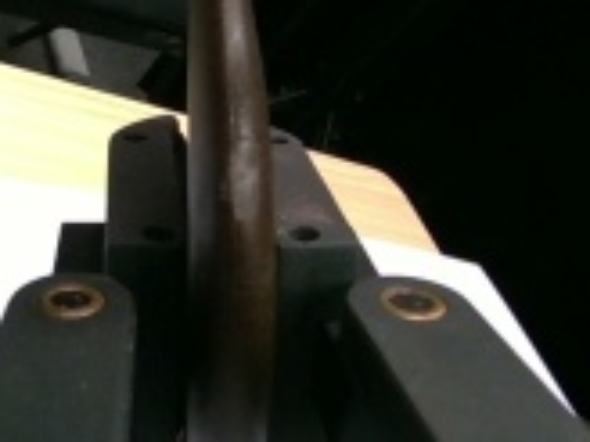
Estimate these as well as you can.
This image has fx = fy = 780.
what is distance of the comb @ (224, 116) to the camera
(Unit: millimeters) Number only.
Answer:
79
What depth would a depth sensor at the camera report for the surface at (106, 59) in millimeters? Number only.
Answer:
1608
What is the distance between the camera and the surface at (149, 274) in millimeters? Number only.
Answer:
86
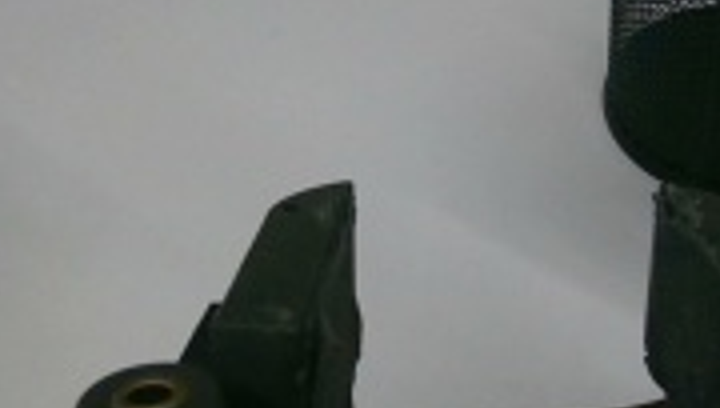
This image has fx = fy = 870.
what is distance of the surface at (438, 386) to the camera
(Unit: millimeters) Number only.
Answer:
215
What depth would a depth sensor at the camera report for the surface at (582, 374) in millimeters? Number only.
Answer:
210
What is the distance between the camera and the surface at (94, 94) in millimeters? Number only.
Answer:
314
